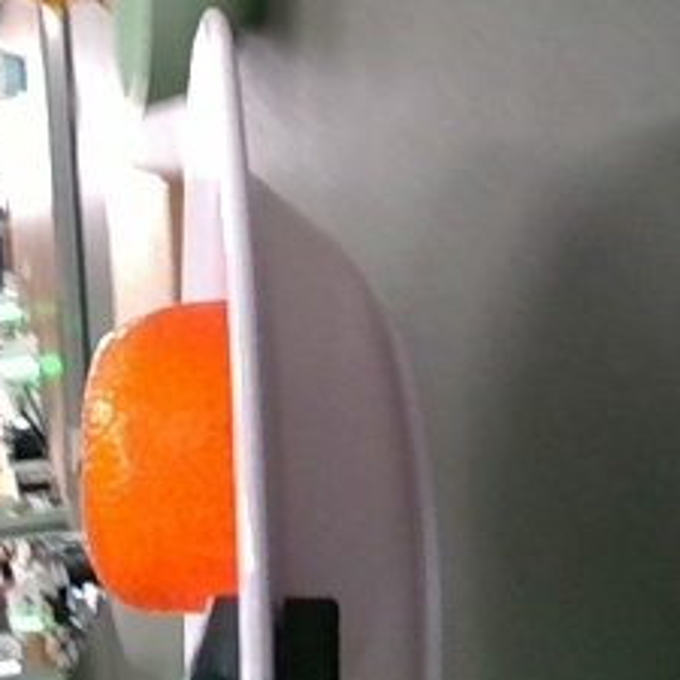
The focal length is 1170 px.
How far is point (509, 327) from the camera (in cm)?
30.3
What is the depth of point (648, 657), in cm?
24.7
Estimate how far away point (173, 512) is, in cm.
21.0
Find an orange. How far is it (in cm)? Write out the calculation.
Position in the image: (158, 479)
Opposite edges: (158, 309), (158, 608)
Apparent span = 608 − 309 = 299 px
True span ≈ 5.8 cm
Distance from the camera = focal length × true span ÷ apparent span = 1170 × 5.8 ÷ 299 = 22.7 cm
